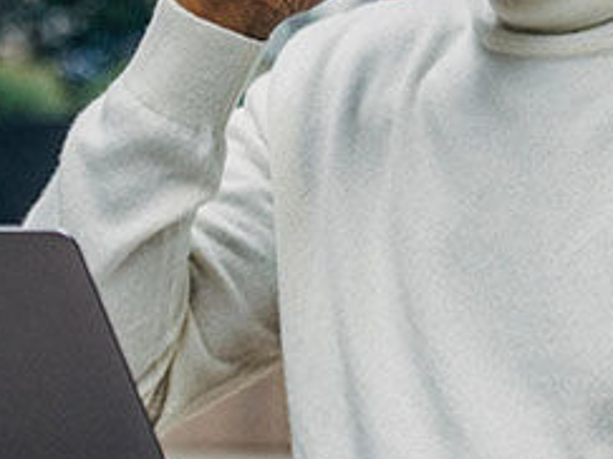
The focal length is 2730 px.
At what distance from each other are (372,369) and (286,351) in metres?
0.16

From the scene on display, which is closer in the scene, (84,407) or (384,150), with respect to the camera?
(84,407)

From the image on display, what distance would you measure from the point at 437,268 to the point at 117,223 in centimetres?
32

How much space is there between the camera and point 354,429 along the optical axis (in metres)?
2.72

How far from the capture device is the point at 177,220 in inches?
105

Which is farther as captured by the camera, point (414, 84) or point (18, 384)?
point (414, 84)

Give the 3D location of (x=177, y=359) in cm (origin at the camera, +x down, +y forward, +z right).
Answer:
(14, 292, -14)

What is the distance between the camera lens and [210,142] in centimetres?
264

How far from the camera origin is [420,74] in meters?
2.82

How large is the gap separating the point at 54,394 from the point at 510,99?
0.91m

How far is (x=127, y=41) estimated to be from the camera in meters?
12.7

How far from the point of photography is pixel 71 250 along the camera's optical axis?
1805 millimetres

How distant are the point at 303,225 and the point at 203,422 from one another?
19.5ft

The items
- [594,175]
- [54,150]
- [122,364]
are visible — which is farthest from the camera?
[54,150]

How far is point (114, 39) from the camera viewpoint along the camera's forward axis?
1253 centimetres

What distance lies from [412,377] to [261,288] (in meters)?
0.35

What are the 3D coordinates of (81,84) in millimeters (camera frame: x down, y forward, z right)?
(-614, 11574, -950)

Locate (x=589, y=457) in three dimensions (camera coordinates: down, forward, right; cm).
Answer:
(21, 254, 26)

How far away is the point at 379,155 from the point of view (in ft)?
9.09

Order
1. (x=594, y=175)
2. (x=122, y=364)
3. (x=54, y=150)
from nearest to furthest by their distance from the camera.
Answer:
(x=122, y=364) → (x=594, y=175) → (x=54, y=150)

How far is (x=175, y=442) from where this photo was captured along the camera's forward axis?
8.87 metres

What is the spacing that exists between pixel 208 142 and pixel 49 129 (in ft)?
24.1

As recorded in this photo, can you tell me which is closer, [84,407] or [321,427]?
[84,407]
